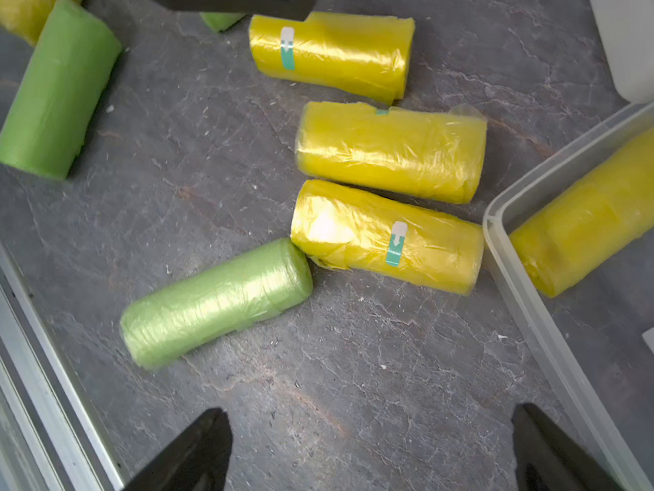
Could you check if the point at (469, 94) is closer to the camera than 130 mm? No.
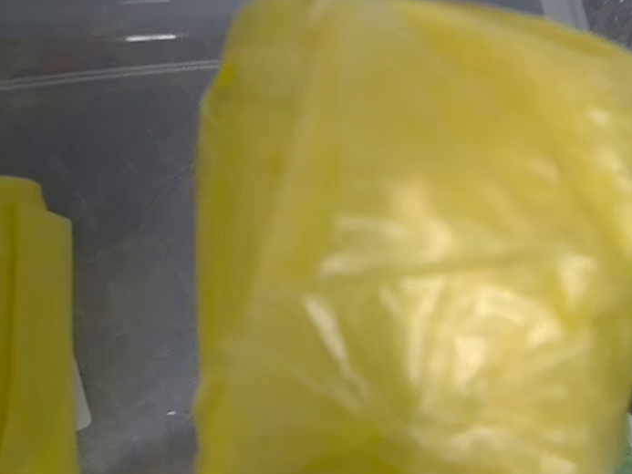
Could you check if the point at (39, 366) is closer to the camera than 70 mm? No.
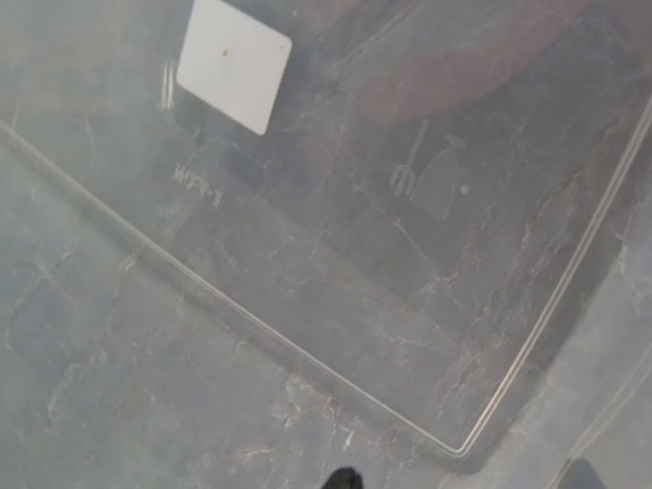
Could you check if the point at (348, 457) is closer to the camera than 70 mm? No.
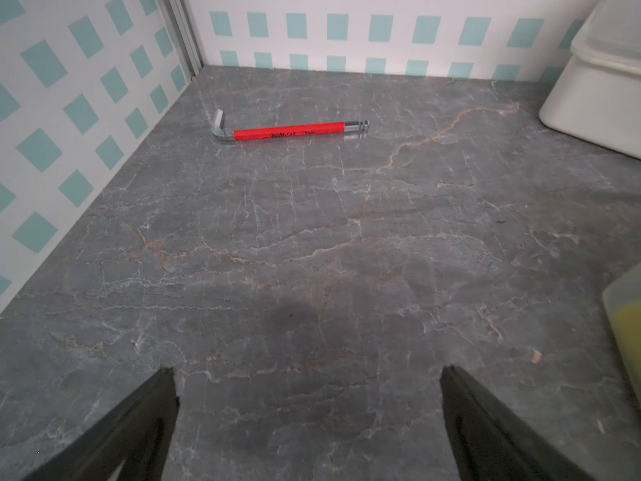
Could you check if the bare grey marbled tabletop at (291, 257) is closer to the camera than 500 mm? Yes.
